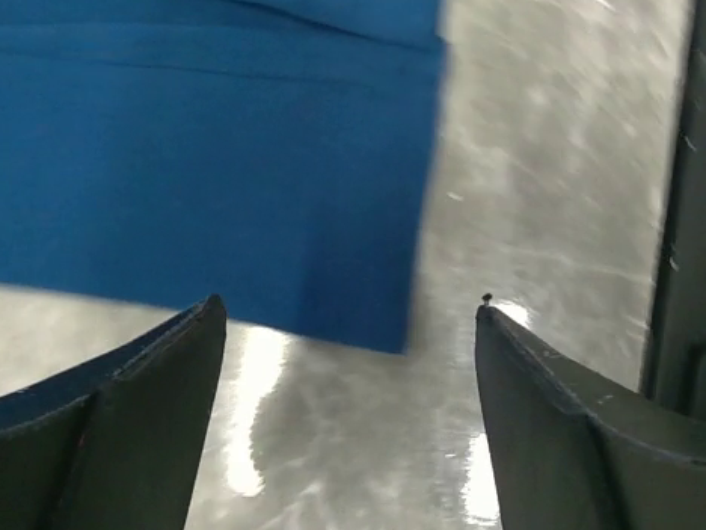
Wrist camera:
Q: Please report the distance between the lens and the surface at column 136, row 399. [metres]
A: Roughly 0.098 metres.
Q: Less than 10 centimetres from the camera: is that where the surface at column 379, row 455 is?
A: No
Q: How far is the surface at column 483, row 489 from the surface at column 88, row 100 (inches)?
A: My estimate is 8.5 inches.
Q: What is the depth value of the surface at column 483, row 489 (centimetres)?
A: I'd say 22.7 centimetres.
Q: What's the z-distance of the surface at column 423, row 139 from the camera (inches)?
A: Around 8.9 inches.
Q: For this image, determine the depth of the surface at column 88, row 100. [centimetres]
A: Around 23.1 centimetres.
